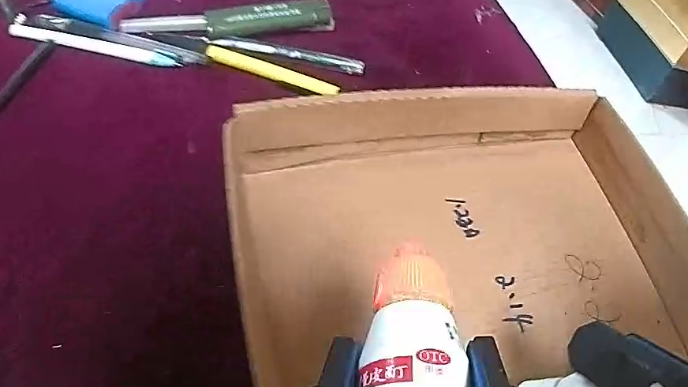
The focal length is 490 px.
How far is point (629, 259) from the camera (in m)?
0.246
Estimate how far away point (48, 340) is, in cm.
15.6
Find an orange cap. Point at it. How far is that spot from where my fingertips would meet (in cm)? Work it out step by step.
Where the fingertips would meet: at (409, 351), depth: about 13.1 cm
Orange cap: at (412, 281), depth: about 12.3 cm
Ahead = object depth - fingertip depth = 12.3 - 13.1 = -0.8 cm
Right of the fingertips: about 0.1 cm
Down from the fingertips: about -2.0 cm
Distance = sqrt(ahead^2 + right^2 + down^2) = sqrt((-0.8)^2 + 0.1^2 + (-2.0)^2) = 2.2 cm
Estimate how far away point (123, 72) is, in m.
0.242
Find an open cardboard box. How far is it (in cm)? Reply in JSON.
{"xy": [641, 196], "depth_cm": 24.6}
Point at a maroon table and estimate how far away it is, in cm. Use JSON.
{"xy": [81, 219], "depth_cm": 18.9}
